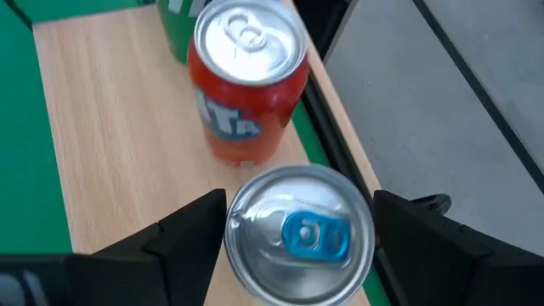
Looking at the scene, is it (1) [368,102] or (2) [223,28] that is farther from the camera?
(1) [368,102]

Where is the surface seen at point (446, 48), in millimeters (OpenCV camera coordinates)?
(951, -582, 1513)

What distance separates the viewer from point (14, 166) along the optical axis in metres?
0.249

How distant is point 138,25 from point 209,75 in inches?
7.52

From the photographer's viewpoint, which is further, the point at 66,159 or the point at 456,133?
the point at 456,133

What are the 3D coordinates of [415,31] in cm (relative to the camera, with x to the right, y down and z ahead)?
(77.8, -67.8, 151.9)

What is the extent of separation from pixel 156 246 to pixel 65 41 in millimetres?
279

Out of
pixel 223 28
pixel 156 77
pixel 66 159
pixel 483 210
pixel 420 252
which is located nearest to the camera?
pixel 420 252

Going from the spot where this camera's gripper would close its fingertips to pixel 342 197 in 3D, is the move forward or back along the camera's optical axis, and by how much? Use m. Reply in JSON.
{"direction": "back", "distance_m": 0.023}

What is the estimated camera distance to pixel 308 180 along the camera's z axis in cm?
8.9

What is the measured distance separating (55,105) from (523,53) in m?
2.185

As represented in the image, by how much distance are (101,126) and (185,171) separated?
0.082m

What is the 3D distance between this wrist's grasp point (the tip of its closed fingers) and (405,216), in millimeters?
39

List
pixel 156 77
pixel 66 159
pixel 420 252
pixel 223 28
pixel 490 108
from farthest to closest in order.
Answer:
pixel 490 108 → pixel 156 77 → pixel 66 159 → pixel 223 28 → pixel 420 252

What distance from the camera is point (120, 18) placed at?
0.866 feet

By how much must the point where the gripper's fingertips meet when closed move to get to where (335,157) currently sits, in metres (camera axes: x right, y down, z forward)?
(0.048, -0.014, 0.159)

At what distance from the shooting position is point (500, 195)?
1243 millimetres

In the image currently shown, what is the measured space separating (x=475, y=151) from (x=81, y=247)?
1565 mm

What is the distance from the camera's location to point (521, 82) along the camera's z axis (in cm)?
150.5

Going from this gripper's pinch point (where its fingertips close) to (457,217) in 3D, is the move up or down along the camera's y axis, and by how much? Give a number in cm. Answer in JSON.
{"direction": "down", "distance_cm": 25.7}

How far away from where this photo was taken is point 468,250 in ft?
0.202

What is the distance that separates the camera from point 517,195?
125.5 cm

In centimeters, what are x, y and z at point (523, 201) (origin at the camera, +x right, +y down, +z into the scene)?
(113.5, 22.2, 124.7)

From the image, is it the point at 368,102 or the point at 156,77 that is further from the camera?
the point at 368,102

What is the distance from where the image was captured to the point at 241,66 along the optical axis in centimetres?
12.8

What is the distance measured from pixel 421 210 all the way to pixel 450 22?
195.9cm

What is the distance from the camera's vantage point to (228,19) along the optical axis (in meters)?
0.132
